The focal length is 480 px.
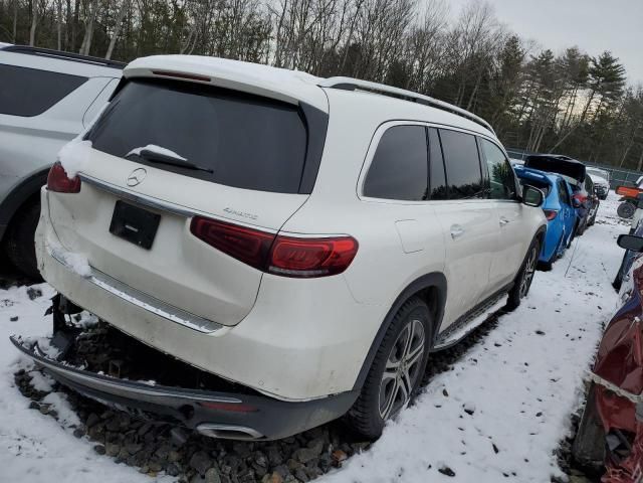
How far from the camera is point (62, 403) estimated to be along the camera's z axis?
2.68 metres

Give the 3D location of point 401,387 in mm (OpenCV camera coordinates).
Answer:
(485, 887, 2938)

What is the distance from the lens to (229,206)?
1921 mm

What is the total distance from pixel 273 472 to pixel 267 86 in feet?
6.09

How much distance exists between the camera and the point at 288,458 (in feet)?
8.40

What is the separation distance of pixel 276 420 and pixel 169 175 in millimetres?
1133

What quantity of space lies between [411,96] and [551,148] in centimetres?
6348

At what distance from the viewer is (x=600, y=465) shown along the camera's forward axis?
289 centimetres

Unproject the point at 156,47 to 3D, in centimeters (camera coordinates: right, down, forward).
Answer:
(-1080, -1263, 3162)

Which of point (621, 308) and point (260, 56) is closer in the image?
point (621, 308)

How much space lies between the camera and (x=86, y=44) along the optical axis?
2069cm

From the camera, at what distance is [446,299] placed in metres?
3.05

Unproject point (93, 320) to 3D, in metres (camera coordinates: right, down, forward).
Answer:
(-1.53, 0.53, 3.26)

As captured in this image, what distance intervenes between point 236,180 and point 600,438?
258 centimetres

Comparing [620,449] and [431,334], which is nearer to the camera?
[620,449]

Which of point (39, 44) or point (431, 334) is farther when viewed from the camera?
point (39, 44)

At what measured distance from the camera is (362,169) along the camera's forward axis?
2211 millimetres

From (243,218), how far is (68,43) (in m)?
36.2

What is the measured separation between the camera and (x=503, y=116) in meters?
53.0

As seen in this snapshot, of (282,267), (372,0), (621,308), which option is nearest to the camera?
(282,267)

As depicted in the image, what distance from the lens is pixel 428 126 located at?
9.55 feet

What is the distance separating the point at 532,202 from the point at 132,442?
12.9 feet

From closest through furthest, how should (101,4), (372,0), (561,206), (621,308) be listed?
1. (621,308)
2. (561,206)
3. (101,4)
4. (372,0)
